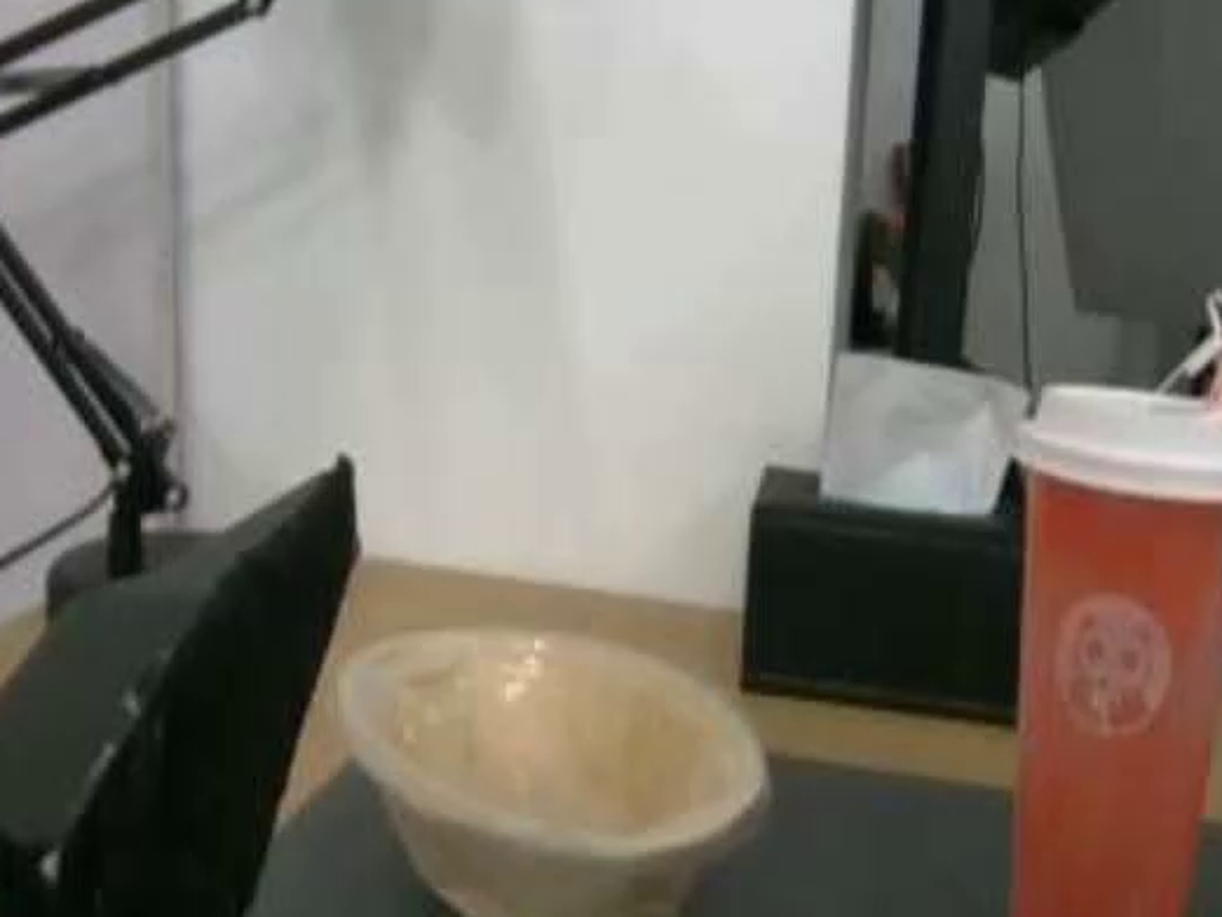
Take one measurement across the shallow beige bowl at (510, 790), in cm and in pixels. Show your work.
Real size ≈ 13.0 cm
Edge pixels: (431, 890), (623, 650)
Apparent size = √((623 - 431)² + (890 - 650)²) = 307 px
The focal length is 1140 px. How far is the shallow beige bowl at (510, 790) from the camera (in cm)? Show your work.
Depth = focal length · real size / apparent size = 1140 · 13.0 / 307 = 48.3 cm
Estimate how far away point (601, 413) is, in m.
0.896
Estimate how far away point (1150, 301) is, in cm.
190.9
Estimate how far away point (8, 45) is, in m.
0.725
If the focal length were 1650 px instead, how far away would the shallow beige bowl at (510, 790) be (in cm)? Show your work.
Depth = focal length · real size / apparent size = 1650 · 13.0 / 307 = 69.9 cm
